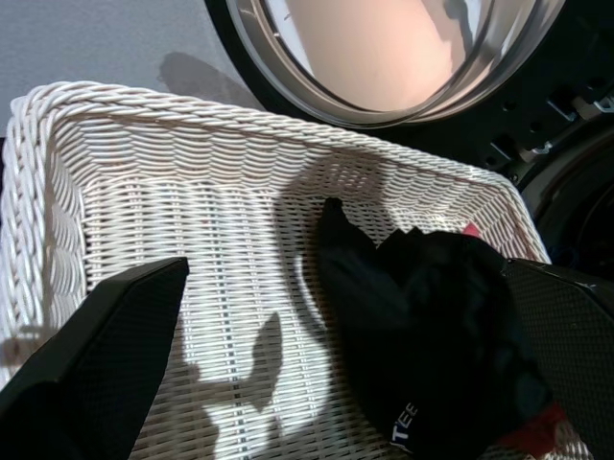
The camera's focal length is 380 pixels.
(1) depth check: the spot at pixel (391, 203) beyond the spot at pixel (407, 442)?
Solution: Yes.
(2) So how far away from us is the spot at pixel (562, 124) in this picture? Tell me briefly.
Solution: It's about 32.7cm away.
(3) Find the depth of the spot at pixel (83, 92). Tell me briefly.
Solution: Close to 20.8cm.
(4) which one is more distant the spot at pixel (92, 302) or the spot at pixel (264, 115)
Tell me briefly.
Solution: It's the spot at pixel (264, 115).
(5) If you stretched a string from the spot at pixel (391, 203) straight to the spot at pixel (83, 92), how long would it be? Tell me briefly.
Solution: It's about 27.6cm.
(6) The spot at pixel (92, 302) to the spot at pixel (562, 124), how far? Tell me briefly.
Solution: Just about 38.7cm.
(7) How much distance separates the camera from the spot at pixel (353, 115)? Tell me briefly.
Solution: It's roughly 38.8cm from the lens.
(8) Measure the straight-line distance from the spot at pixel (264, 115) to the spot at pixel (353, 115). Tell me briefly.
Solution: 14.9cm or so.
